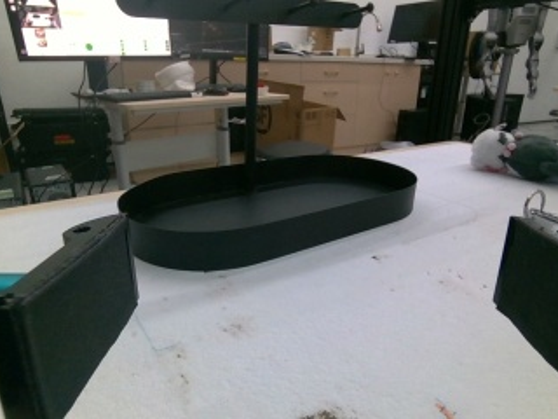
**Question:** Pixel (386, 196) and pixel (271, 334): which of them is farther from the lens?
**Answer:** pixel (386, 196)

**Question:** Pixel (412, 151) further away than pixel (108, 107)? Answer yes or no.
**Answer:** No.

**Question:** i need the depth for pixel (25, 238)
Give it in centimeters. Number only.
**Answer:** 31.4

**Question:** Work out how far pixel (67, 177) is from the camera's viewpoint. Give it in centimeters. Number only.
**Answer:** 154.3

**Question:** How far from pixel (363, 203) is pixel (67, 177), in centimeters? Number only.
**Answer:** 155.1

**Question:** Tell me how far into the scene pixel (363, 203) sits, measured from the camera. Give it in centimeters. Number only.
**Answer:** 31.6

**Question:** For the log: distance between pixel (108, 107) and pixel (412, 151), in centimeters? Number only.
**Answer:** 118.6

